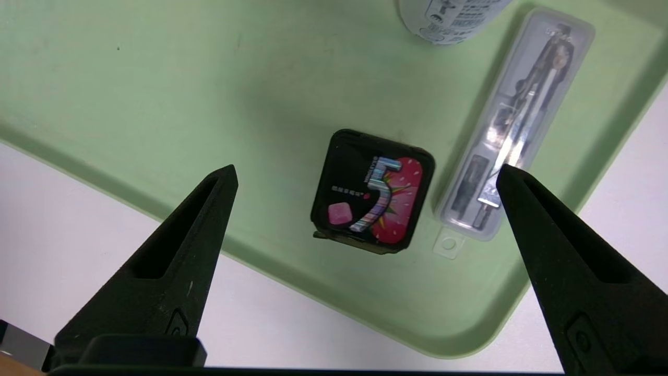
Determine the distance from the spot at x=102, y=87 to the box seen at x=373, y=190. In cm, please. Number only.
19.8
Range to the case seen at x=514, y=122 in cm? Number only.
18.3
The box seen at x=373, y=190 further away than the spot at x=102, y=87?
no
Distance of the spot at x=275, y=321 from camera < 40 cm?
yes
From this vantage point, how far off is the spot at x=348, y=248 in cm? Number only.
21.8
